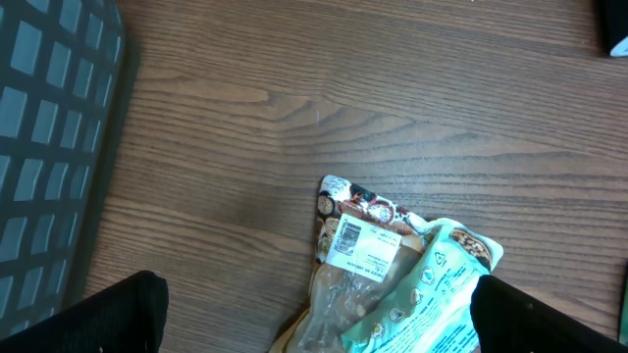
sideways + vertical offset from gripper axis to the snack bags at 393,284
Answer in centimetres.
Right 6.0 centimetres, down 10.6 centimetres.
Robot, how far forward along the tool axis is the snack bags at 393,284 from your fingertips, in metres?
0.110 metres.
